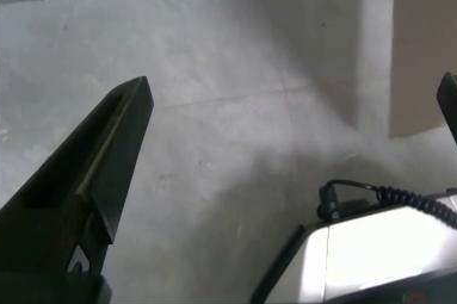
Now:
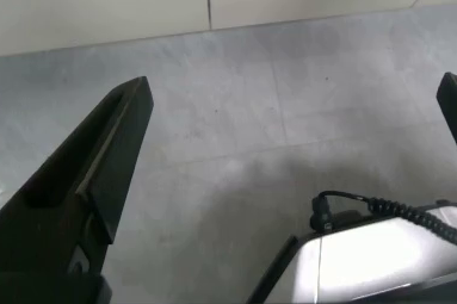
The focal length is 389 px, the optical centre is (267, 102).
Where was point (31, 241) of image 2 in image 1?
on the gripper
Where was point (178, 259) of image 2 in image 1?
[179, 197]
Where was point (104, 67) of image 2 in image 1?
[104, 14]
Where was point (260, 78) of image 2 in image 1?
[258, 24]
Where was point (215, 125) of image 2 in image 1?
[213, 70]
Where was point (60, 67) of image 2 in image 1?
[61, 15]
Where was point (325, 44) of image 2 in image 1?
out of view
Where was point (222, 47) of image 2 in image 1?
out of view
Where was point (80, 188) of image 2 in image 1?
on the gripper
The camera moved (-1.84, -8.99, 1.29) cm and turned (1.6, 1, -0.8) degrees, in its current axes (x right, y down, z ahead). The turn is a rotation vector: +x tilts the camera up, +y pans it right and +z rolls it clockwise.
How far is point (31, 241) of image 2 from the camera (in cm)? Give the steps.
In image 1: it moves with the camera, so can't triangulate
Estimated depth: about 7.4 cm
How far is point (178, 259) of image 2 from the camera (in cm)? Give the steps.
In image 1: (179, 197)
Lens distortion: small
With the camera's turn undone = (179, 197) rotated by (-1.6, -1, 0.8) degrees = (170, 208)
Shift in y = 208 - 259 = -51 px
Pixels from centre = 208 - 102 = 106 px
Depth = (focal length * move down - pixels from centre * move ahead) / shift = (389 * (-8.99) - 106 * 1.29) / (-51) = (-3497.11 - 136.74) / (-51) = -3633.85 / (-51) = 71.3 cm
